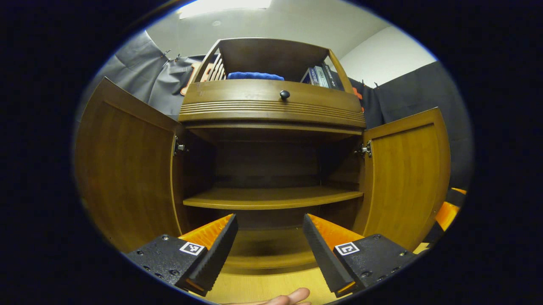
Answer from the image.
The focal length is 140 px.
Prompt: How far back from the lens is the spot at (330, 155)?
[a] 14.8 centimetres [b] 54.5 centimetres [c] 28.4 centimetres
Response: [b] 54.5 centimetres

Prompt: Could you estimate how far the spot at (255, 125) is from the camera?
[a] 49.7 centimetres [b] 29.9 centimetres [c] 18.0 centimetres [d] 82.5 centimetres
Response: [b] 29.9 centimetres

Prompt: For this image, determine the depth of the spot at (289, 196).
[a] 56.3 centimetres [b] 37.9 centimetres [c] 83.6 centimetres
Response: [b] 37.9 centimetres

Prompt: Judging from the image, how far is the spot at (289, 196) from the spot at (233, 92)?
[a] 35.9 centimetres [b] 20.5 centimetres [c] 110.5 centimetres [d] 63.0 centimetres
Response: [a] 35.9 centimetres

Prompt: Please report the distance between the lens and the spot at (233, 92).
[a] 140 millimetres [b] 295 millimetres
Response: [b] 295 millimetres

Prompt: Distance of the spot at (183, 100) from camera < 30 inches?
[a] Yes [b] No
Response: [a] Yes

